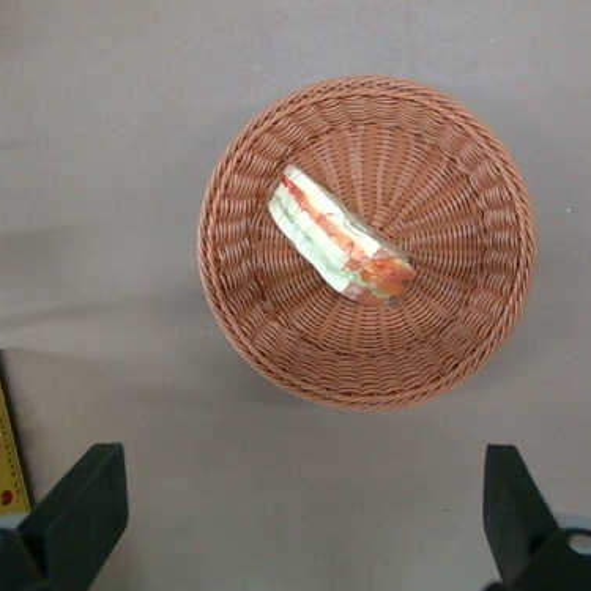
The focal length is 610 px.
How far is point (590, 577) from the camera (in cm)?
9.5
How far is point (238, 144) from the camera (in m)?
0.521
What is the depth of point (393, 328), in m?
0.585
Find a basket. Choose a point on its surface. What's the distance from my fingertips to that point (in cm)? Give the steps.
Where the fingertips would meet: at (310, 454), depth ~ 16.3 cm
Basket: at (408, 159), depth ~ 56.0 cm
Forward = object depth - fingertip depth = 56.0 - 16.3 = 39.7 cm
Right of the fingertips ~ 6.1 cm
Down from the fingertips ~ -14.3 cm
Straight-line distance = sqrt(forward**2 + right**2 + down**2) = sqrt(39.7**2 + 6.1**2 + (-14.3)**2) = 42.6 cm
